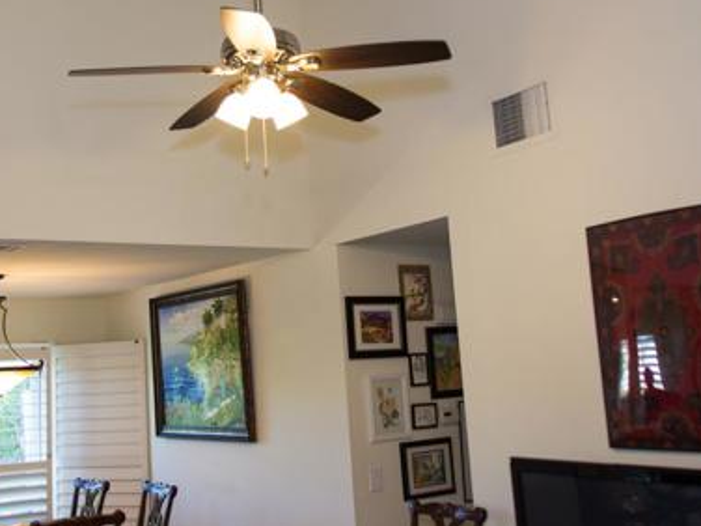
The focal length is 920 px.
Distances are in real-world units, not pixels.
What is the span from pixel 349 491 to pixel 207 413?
1457mm

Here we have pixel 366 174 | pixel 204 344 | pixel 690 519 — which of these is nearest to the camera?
pixel 690 519

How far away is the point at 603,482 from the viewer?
3.41 m

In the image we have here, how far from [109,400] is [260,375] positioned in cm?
176

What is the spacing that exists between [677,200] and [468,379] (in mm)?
1370

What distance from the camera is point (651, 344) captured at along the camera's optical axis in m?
3.49

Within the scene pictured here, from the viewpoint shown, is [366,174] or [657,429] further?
[366,174]

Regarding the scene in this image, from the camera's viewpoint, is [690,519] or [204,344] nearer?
[690,519]

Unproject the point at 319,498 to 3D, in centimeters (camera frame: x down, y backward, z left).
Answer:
(130, -517, 18)

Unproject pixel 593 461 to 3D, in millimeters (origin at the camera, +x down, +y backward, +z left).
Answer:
(778, -3749, -952)

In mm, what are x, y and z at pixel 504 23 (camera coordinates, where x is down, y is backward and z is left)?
(-1075, -4140, -687)

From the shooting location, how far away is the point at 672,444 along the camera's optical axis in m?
3.42

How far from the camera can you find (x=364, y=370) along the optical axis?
5.13 metres

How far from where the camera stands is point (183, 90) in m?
4.94

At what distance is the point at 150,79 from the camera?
4835mm

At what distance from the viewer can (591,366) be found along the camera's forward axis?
375 cm

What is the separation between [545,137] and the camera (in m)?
3.93

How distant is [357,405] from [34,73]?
243 centimetres

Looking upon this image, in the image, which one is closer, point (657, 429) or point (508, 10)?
point (657, 429)

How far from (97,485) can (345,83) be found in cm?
302

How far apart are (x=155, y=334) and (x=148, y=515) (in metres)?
1.34

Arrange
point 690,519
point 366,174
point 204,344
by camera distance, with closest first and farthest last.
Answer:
1. point 690,519
2. point 366,174
3. point 204,344

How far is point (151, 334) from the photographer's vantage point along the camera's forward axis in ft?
22.0
